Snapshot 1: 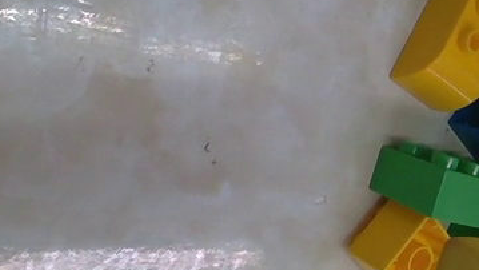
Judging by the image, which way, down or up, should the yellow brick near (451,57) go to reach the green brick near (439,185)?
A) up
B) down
B)
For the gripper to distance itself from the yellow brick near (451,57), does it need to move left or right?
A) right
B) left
B)
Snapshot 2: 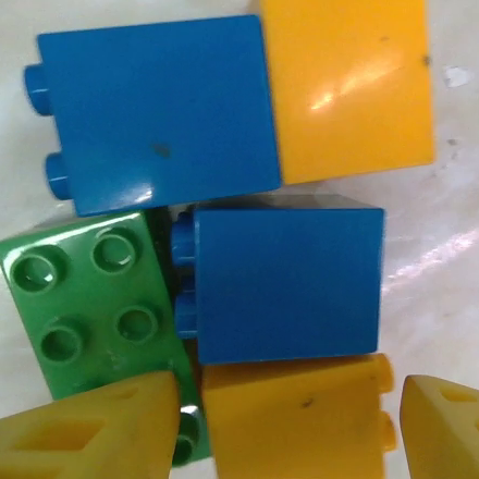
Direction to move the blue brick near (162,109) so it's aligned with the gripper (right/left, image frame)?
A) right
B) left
A)
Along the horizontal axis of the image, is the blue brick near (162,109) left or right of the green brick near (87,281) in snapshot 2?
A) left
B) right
B)
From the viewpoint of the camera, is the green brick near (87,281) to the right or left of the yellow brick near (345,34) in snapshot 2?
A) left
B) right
A)
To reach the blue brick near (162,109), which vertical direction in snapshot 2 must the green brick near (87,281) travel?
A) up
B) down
A)
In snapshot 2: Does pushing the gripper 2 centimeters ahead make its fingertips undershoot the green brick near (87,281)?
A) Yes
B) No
B)
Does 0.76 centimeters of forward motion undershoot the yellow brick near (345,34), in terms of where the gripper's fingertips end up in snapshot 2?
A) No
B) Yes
B)
